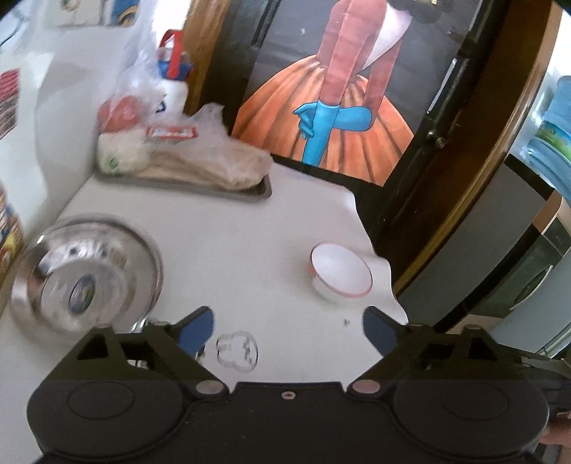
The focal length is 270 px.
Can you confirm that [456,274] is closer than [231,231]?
No

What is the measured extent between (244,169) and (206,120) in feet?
0.38

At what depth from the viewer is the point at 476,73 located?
0.66 metres

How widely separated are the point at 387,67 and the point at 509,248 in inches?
26.33

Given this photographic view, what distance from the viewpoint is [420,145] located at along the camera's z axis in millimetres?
879

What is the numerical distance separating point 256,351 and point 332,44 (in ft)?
2.59

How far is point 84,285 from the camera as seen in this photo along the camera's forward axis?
0.21 m

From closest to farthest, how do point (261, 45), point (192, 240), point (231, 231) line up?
point (192, 240) < point (231, 231) < point (261, 45)

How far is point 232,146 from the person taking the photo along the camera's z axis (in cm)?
40.9

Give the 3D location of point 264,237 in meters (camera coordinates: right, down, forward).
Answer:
(-0.034, -0.012, 0.379)

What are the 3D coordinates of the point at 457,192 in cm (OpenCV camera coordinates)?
(59.5, -18.8, 78.8)

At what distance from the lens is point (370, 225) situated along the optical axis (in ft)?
3.73

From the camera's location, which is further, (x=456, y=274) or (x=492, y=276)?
(x=456, y=274)

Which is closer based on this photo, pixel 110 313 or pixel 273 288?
pixel 110 313

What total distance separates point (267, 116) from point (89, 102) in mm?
562

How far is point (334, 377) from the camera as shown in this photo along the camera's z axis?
0.25 m

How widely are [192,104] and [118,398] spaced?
57.1 centimetres

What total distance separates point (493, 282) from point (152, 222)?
859 mm

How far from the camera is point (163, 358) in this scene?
2.74 inches

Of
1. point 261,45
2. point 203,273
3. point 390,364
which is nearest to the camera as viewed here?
point 390,364

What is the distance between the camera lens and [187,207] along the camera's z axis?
36.4 centimetres

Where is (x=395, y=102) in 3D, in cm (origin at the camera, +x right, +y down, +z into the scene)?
(36.4, -48.4, 75.3)

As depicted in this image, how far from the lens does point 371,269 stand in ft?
1.34
